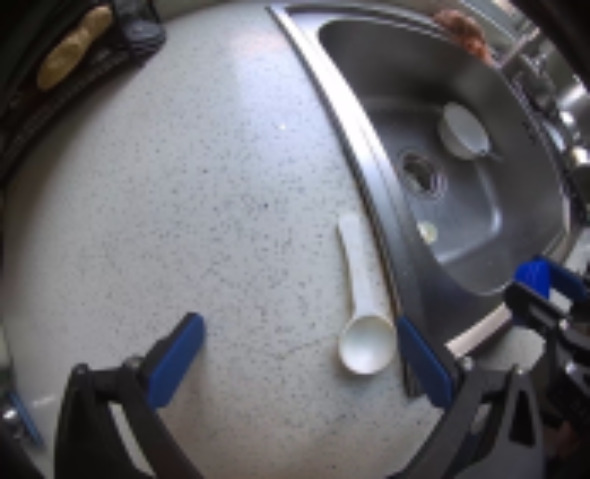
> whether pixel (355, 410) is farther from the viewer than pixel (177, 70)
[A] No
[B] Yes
[A] No
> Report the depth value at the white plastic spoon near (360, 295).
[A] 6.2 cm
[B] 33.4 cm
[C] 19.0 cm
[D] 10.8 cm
[D] 10.8 cm
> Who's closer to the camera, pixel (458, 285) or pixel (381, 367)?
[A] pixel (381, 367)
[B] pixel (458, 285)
[A] pixel (381, 367)
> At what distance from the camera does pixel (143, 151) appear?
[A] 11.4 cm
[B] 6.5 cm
[A] 11.4 cm
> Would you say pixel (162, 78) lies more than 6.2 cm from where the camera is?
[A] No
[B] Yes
[B] Yes
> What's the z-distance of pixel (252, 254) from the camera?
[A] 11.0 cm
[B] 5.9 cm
[A] 11.0 cm
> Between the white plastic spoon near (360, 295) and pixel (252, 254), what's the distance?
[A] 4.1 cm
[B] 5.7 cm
[B] 5.7 cm
